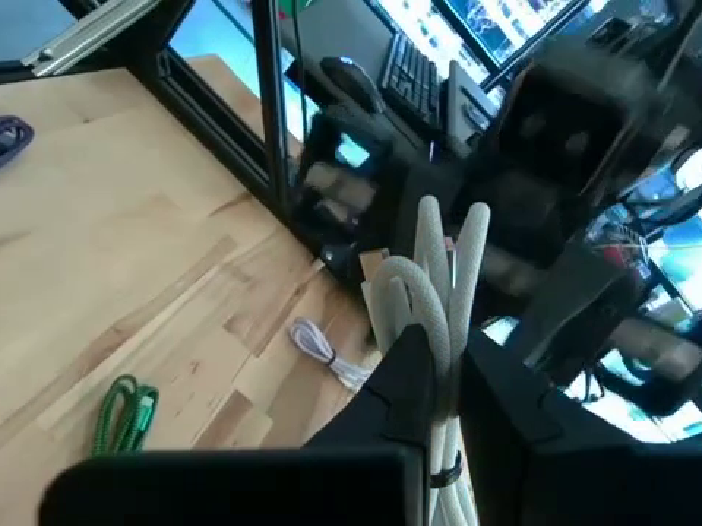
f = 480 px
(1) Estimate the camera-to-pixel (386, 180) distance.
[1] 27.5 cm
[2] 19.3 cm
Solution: 2
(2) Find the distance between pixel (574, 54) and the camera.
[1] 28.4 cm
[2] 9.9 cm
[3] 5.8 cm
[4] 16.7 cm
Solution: 4
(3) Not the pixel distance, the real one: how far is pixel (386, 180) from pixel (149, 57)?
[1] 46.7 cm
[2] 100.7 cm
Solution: 1
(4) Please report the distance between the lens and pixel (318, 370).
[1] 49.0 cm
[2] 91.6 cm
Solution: 1
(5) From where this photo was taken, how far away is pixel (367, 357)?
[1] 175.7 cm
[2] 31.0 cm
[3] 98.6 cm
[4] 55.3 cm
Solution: 4
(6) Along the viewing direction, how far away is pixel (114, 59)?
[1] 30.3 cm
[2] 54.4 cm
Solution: 2
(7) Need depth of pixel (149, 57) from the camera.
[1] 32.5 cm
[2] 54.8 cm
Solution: 2
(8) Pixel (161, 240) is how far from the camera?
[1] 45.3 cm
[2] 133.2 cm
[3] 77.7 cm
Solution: 1
